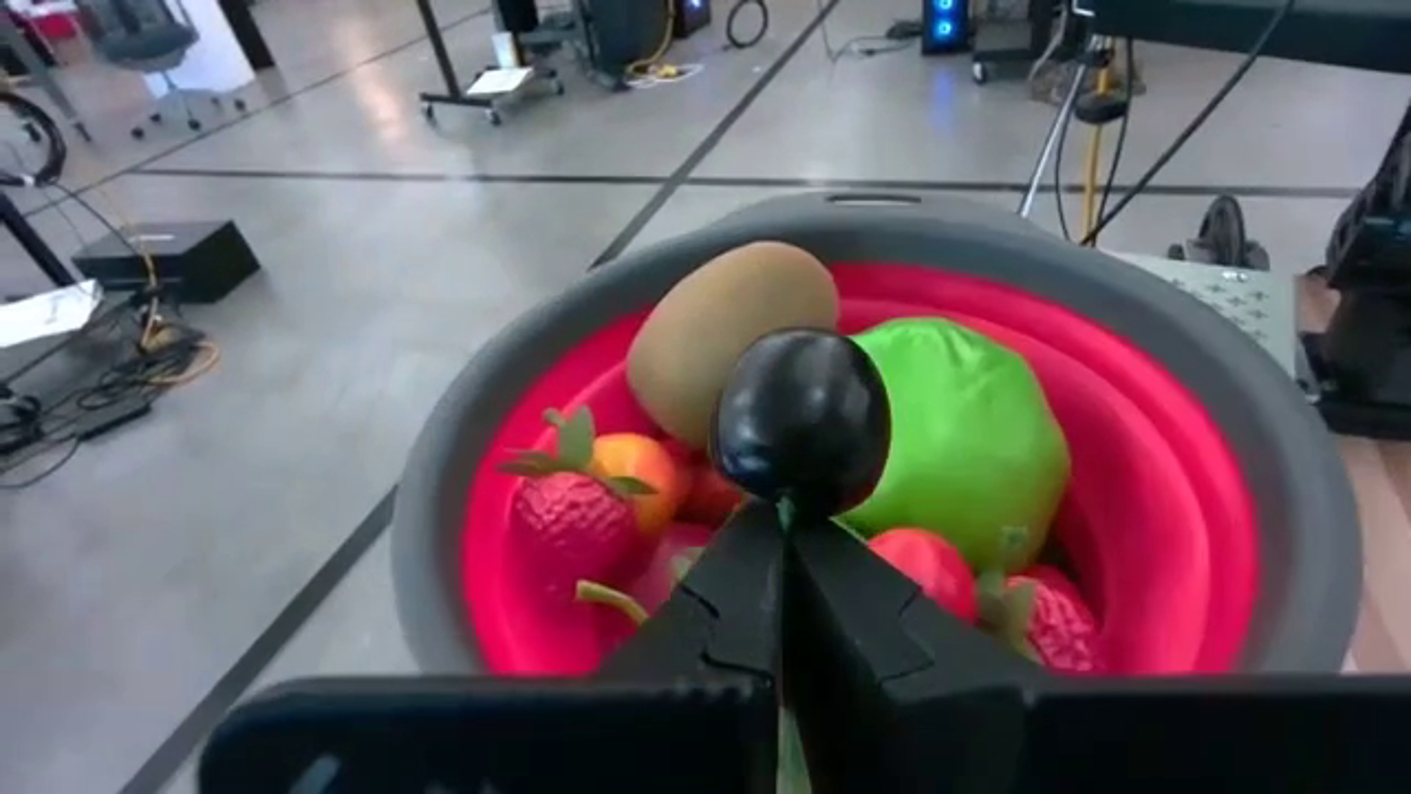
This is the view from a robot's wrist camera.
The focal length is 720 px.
The small dark round fruit at pixel [801, 428] width in mm? Answer in a sentence.
The width across the small dark round fruit at pixel [801, 428] works out to 24 millimetres.
Give me the direct distance from the bowl at pixel [1207, 537] to the small dark round fruit at pixel [801, 428]. Answer in mm. Answer in a sentence.
distance from the bowl at pixel [1207, 537] to the small dark round fruit at pixel [801, 428] is roughly 118 millimetres
